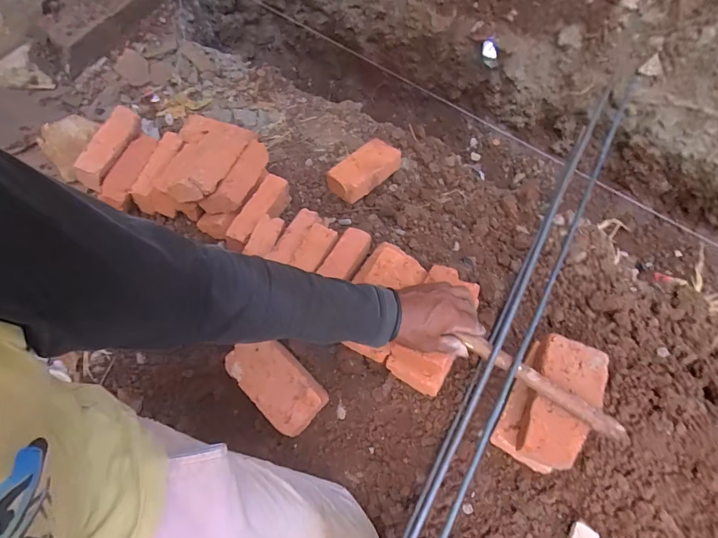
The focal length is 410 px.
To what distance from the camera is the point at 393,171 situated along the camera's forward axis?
2.823 feet

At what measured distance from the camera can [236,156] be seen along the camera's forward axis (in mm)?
722

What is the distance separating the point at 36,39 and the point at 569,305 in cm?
115.5

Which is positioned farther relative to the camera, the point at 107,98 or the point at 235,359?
the point at 107,98

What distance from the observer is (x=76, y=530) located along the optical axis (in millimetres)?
359

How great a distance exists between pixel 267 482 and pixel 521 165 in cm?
105.8

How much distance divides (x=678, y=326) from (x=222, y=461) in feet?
2.637

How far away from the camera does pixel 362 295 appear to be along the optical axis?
45.1 cm

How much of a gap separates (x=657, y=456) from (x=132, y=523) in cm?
61.6

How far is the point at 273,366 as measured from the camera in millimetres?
616

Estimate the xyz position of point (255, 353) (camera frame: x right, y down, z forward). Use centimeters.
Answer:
(-15.9, 13.1, 62.6)

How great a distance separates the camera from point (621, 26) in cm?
93.3

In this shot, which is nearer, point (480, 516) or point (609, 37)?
point (480, 516)

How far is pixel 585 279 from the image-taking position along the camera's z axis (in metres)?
0.759

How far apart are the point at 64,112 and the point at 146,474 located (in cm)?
74.9

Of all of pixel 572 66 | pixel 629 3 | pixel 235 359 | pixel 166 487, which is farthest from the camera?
pixel 572 66

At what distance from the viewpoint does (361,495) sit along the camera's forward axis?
1.920 feet

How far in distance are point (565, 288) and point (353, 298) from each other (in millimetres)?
500

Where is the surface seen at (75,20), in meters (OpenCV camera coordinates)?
(-0.575, -0.505, 0.827)

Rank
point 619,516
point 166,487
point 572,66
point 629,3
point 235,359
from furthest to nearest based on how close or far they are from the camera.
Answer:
point 572,66, point 629,3, point 235,359, point 619,516, point 166,487

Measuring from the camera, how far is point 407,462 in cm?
57.7

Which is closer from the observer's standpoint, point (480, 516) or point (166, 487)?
point (166, 487)

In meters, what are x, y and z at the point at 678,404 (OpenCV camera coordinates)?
(0.439, 0.187, 0.561)
